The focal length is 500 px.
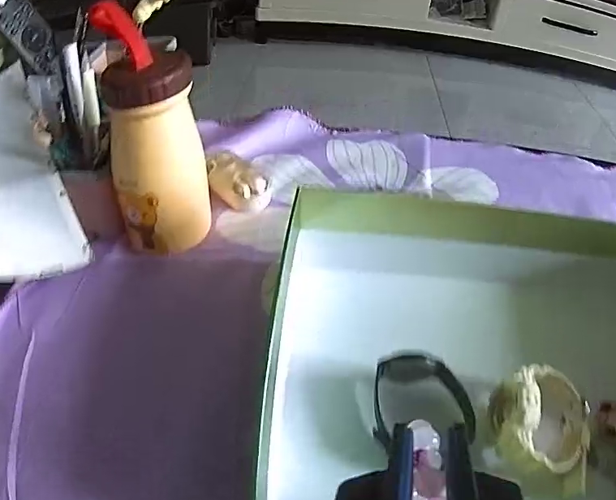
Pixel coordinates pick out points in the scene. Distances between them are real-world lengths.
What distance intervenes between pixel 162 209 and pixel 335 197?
0.412 ft

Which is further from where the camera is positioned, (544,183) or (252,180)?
(544,183)

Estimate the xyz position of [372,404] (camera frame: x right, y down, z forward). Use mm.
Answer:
(36, 91, 284)

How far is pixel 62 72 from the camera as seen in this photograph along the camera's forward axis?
35.1cm

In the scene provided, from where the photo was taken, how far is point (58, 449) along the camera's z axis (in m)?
0.260

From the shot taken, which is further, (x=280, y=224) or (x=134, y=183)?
(x=280, y=224)

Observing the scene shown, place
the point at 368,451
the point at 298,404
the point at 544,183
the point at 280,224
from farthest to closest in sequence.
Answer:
the point at 544,183 > the point at 280,224 > the point at 298,404 > the point at 368,451

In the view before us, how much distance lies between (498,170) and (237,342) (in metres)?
0.307

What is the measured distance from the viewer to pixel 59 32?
1.980 metres

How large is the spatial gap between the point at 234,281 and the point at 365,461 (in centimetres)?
15.9

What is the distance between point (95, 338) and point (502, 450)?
0.270m

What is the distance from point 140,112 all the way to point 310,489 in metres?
0.244

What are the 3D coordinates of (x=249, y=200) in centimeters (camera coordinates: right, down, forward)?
(-4.8, -4.1, 40.5)

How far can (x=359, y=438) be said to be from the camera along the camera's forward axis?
0.880ft

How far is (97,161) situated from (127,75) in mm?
80

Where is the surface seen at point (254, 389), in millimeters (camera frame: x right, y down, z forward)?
(-34, 82, 293)

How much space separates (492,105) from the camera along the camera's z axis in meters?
1.503

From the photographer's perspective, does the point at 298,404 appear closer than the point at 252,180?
Yes

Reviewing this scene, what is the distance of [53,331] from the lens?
32.2cm

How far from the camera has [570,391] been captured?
0.263 metres

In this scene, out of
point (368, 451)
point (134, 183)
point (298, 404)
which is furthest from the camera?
point (134, 183)

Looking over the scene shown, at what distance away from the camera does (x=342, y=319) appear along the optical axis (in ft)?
1.081

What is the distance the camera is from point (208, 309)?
33.7 cm
